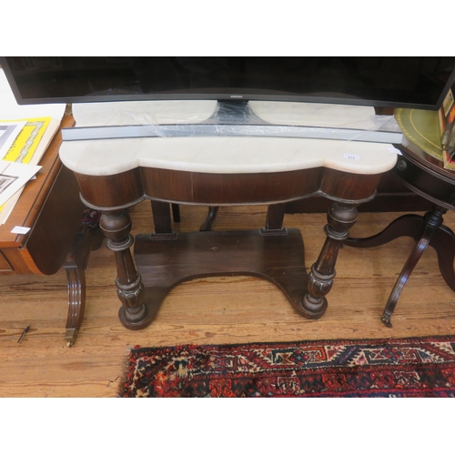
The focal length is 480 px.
In the real world, how long is the marble top washstand? Answer in a sentence.
It comes to about 1.01m.
How long is the white marble top from one end to the other? Answer in a sentence.
It measures roughly 1.02m.
Quick one: depth of the turned wooden leg at x=125, y=267? Tell me briefly.
Around 1.83m.
Based on this photo, what's the distance between the white marble top at x=213, y=145 and the turned wooden leg at x=125, y=267? Tell me briefly.
Roughly 0.61m in a straight line.
